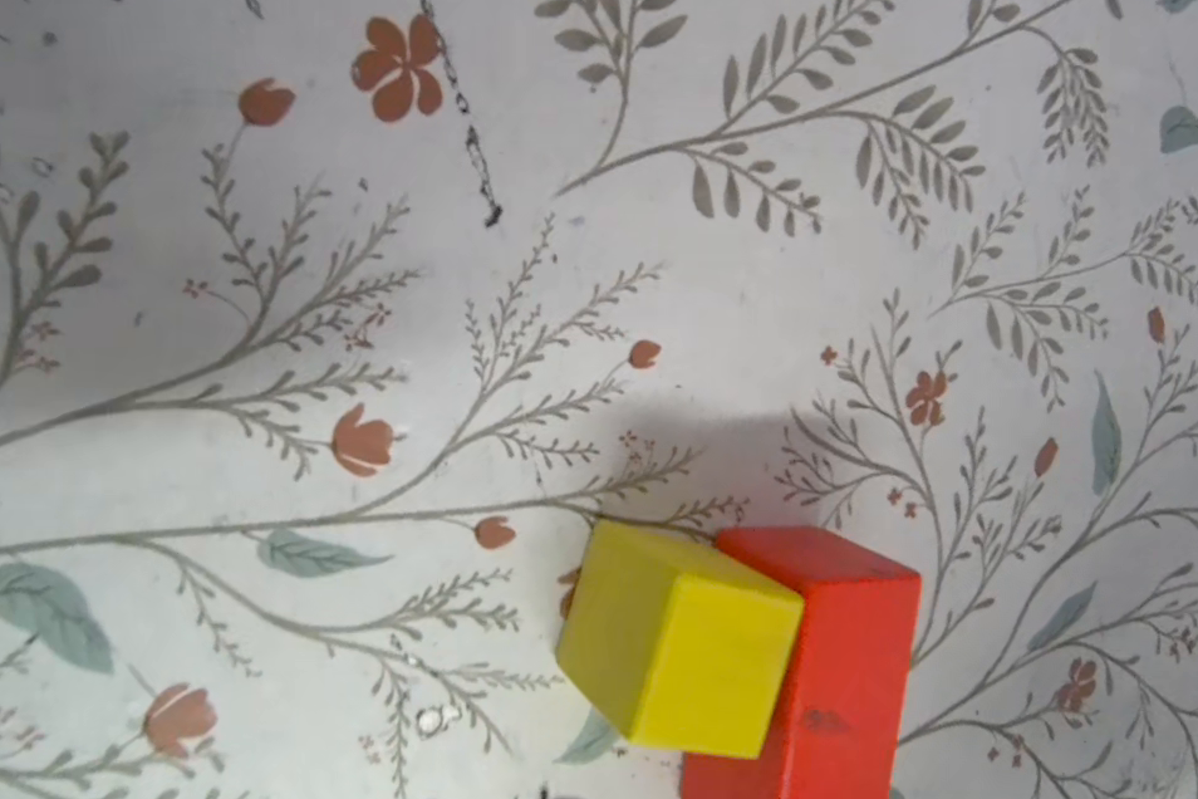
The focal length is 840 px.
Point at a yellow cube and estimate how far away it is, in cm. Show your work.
Position in the image: (682, 626)
Endpoints: (569, 613), (783, 678)
Apparent size = sqrt((783 - 569)^2 + (678 - 613)^2) = 224 px
Physical size: about 4.1 cm
Distance = focal length * physical size / apparent size = 840 * 4.1 / 224 = 15.4 cm
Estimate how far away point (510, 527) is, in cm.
16.3
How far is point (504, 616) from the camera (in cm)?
16.5
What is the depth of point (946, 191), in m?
0.195
